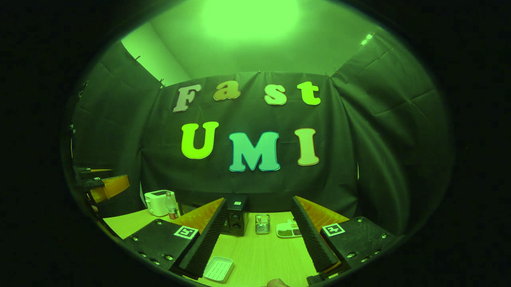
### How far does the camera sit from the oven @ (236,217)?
Its depth is about 18.0 in.

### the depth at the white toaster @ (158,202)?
20.5 in, roughly.

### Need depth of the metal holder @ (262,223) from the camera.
Maybe 20.6 in.

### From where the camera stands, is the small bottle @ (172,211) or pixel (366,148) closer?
The small bottle @ (172,211), it seems.

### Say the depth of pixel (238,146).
Its depth is about 34.5 in.

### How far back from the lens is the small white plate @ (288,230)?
About 18.7 in.

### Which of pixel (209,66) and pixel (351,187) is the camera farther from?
I'd go with pixel (209,66).

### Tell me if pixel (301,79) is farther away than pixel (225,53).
Nope.

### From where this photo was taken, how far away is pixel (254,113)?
Looks like 36.5 in.

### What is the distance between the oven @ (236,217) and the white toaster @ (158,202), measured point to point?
About 19.6 in, straight-line.

